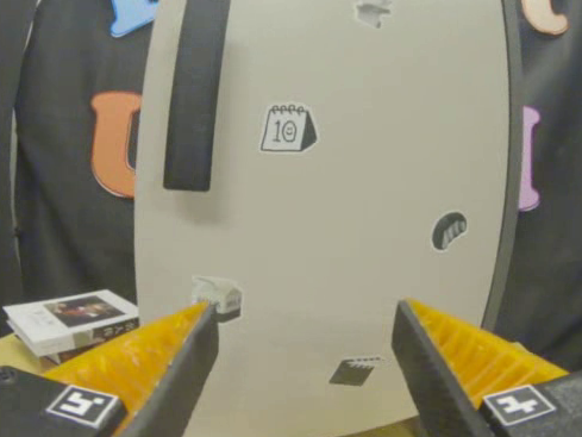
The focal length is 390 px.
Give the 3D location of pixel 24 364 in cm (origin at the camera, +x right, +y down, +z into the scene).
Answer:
(-51.8, 35.4, 58.2)

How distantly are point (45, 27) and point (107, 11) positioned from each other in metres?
0.231

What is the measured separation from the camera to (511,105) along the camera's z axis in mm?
341

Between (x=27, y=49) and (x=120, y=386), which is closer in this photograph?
(x=120, y=386)

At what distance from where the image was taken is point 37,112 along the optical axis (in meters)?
0.914

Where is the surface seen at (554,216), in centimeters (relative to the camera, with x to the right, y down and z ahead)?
(70.3, 1.8, 87.9)

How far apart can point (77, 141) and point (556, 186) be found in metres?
1.294

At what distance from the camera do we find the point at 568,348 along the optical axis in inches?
36.86

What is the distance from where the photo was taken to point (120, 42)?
2.920 ft

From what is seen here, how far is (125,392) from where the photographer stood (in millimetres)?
94

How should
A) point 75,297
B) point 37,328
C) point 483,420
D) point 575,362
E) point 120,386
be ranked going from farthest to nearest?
point 575,362
point 75,297
point 37,328
point 120,386
point 483,420

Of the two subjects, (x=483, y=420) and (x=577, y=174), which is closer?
(x=483, y=420)

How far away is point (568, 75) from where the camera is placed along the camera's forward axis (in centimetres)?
80.8

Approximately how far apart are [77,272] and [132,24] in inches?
31.67

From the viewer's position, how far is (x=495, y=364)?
100mm

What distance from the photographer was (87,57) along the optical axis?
899 millimetres

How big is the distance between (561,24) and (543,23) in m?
0.070
